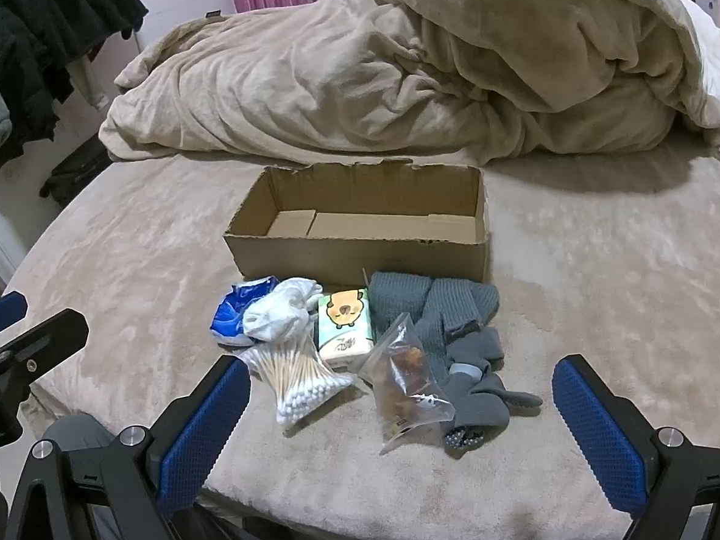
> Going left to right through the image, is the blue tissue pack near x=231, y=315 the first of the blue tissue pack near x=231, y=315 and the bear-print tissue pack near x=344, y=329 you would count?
yes
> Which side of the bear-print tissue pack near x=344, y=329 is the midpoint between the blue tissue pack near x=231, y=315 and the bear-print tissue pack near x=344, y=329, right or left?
left
